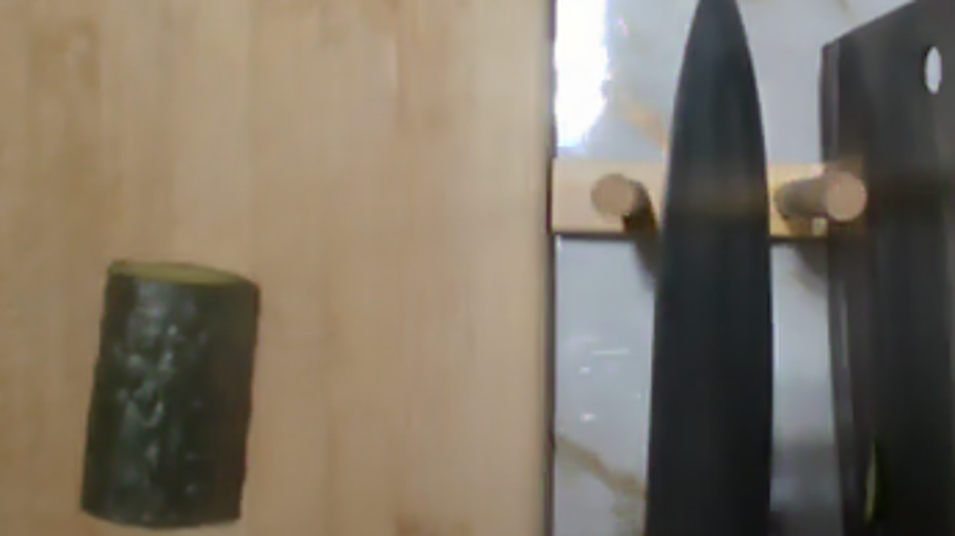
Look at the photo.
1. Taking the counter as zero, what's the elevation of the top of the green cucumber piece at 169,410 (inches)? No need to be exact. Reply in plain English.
Measured up from the counter, the highest point of the green cucumber piece at 169,410 is at 2 inches.
